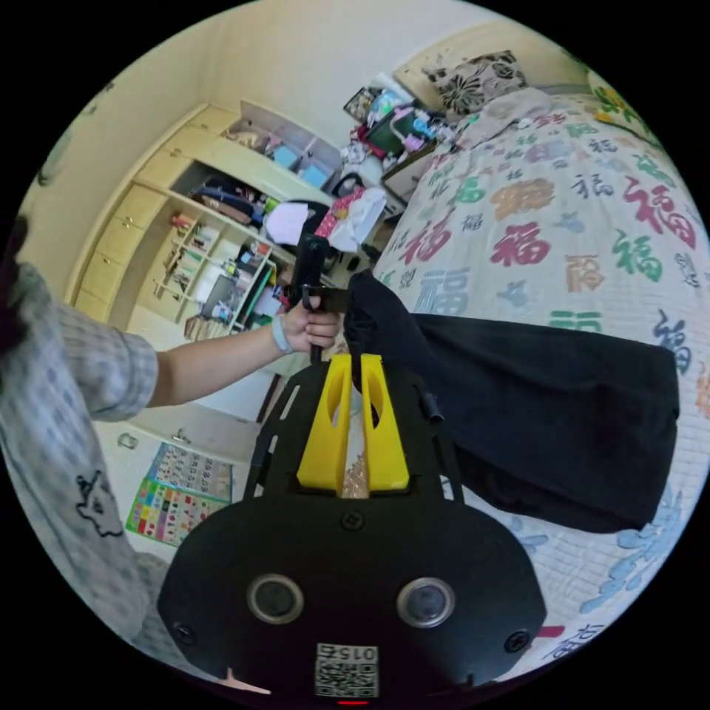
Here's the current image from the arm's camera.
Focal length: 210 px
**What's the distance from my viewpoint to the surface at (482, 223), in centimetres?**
28.8

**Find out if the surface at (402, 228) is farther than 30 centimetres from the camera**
yep

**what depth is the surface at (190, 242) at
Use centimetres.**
124.7

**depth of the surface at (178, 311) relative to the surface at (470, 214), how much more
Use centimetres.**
104.5

